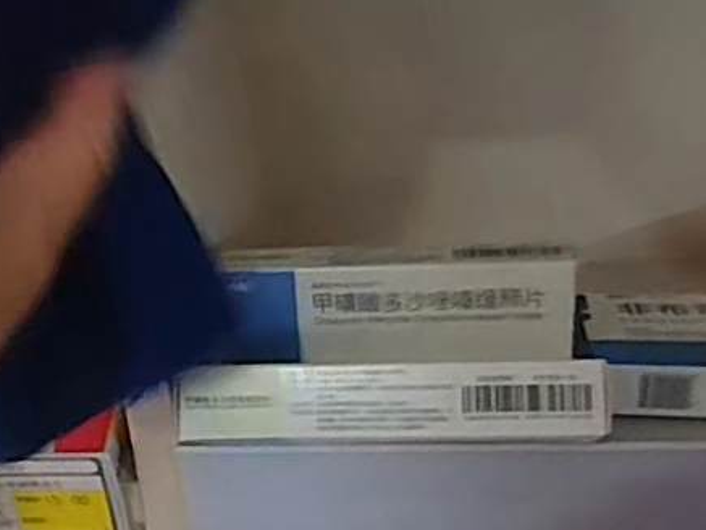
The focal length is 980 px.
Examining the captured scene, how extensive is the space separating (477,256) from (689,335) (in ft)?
0.291

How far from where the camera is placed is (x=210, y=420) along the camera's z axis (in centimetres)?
28.9

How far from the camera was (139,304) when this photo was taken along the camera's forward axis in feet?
0.885

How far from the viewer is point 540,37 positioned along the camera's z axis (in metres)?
0.456

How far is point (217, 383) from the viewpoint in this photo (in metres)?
0.289

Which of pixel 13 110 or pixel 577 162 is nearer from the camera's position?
pixel 13 110

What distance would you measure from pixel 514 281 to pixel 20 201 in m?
0.175

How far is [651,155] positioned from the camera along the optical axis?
0.473 meters

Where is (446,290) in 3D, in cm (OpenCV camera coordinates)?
(3.2, 0.9, 33.7)

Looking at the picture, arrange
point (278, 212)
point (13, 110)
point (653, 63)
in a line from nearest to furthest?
1. point (13, 110)
2. point (653, 63)
3. point (278, 212)

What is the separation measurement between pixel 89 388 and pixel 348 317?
104mm

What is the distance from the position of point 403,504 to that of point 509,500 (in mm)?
37

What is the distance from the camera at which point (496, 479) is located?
0.335m

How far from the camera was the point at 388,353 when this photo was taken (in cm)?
34.6

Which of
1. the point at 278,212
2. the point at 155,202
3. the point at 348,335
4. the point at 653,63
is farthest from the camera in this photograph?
the point at 278,212

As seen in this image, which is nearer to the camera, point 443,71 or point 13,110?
point 13,110

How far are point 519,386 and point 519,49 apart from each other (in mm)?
228

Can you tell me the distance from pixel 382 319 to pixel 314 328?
24mm

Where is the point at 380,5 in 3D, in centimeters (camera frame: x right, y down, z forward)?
(1.3, -11.9, 46.6)

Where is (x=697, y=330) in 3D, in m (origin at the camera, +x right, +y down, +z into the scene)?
(0.129, 0.025, 0.367)

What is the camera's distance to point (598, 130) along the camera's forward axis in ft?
1.568

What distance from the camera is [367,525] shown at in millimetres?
336
